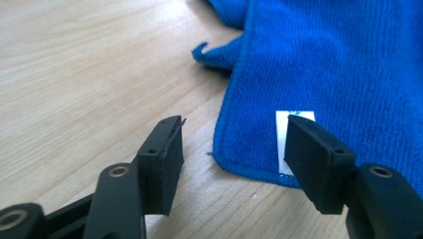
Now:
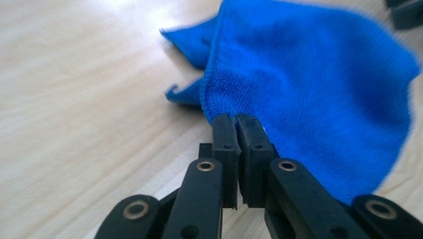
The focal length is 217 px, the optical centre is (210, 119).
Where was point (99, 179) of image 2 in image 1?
[112, 144]
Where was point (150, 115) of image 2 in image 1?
[171, 74]
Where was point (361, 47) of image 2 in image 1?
out of view
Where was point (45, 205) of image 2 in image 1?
[51, 169]
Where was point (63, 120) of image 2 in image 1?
[71, 74]
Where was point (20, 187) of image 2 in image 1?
[22, 146]
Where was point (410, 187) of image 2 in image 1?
out of view
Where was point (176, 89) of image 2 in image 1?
[205, 47]
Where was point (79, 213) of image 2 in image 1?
[90, 180]
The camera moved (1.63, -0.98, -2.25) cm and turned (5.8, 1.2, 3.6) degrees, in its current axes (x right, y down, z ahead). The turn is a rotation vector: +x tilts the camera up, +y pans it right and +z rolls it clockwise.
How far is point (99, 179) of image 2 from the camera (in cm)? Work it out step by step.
Same point in image 1: (112, 144)
Lens distortion: small
Without the rotation = (112, 144) rotated by (-5.8, -1.2, -3.6) degrees = (107, 173)
Disparity in x = 107 - 99 = 8 px, too small to triangulate
Depth by eye ≈ 13.4 cm
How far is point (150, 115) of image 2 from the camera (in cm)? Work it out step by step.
Same point in image 1: (171, 74)
Lens distortion: small
Without the rotation = (171, 74) rotated by (-5.8, -1.2, -3.6) degrees = (165, 99)
Disparity in y = 99 - 115 = -16 px
Pixels from centre = 99 - 119 = -20 px
Depth = (focal length × move down - pixels from centre × move ahead) / disparity = (217 × (-0.98) - (-20) × (-2.25)) / (-16) = (-212.66 - 45) / (-16) = -257.66 / (-16) = 16.1 cm
